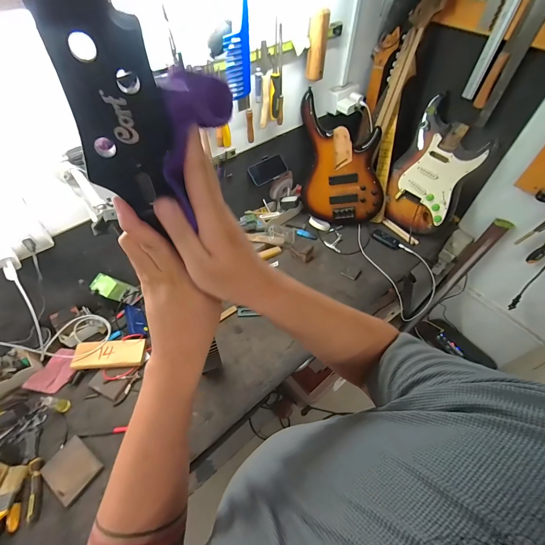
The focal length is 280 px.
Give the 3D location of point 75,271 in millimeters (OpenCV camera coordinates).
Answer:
(-607, -2, 879)

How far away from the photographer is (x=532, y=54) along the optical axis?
0.759 meters

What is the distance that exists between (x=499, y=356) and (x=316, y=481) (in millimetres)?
1568

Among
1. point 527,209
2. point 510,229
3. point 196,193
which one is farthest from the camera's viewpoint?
point 510,229

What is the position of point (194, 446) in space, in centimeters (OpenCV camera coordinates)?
(-20.3, 45.3, 74.3)

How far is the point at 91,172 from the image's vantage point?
8.86 inches

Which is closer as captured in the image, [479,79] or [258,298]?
[258,298]

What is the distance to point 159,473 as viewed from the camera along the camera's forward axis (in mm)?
295

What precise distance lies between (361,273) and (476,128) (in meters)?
0.617

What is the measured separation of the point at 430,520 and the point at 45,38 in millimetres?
391

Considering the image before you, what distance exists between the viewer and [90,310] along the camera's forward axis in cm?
96.4

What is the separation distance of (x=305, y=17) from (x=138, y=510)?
3.583 feet

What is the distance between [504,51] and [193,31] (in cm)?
84.2

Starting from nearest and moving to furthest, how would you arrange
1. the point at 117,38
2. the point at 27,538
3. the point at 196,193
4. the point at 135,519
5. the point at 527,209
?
the point at 117,38, the point at 196,193, the point at 135,519, the point at 27,538, the point at 527,209

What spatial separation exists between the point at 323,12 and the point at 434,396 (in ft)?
3.242

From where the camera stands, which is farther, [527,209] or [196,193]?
[527,209]

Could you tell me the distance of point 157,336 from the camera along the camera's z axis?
0.309 metres

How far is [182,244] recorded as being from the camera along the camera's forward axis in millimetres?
258

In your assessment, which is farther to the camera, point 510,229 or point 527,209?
point 510,229

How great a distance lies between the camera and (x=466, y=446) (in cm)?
21.9

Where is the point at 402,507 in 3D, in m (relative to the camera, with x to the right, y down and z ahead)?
(0.095, 0.171, 0.207)

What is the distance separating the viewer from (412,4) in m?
0.806

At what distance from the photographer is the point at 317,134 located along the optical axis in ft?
3.406
